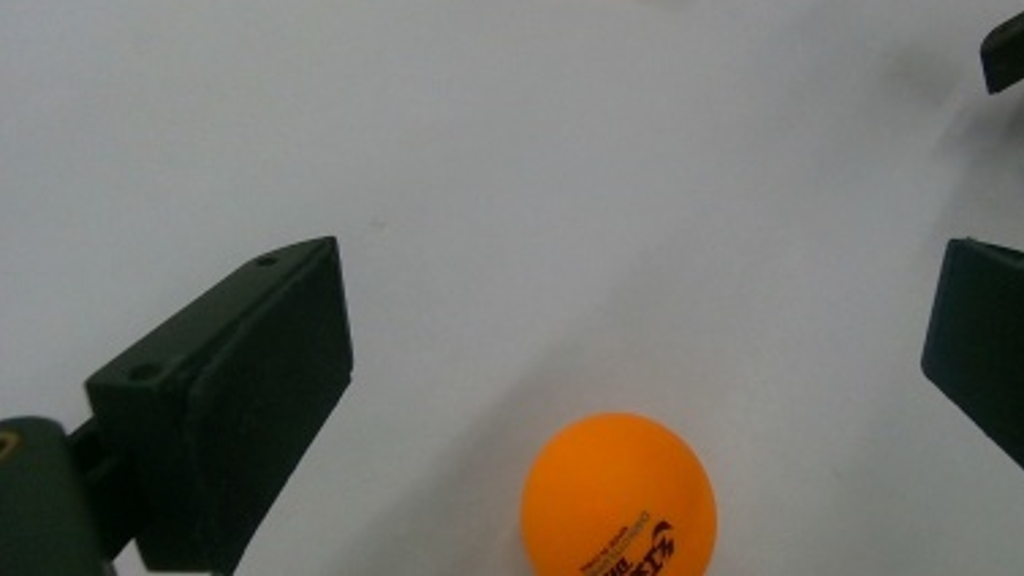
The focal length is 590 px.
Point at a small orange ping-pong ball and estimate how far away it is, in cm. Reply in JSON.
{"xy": [620, 495], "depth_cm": 10.6}
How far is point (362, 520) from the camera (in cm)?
13.2
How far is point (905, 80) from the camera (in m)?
0.26
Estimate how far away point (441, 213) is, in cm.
18.5
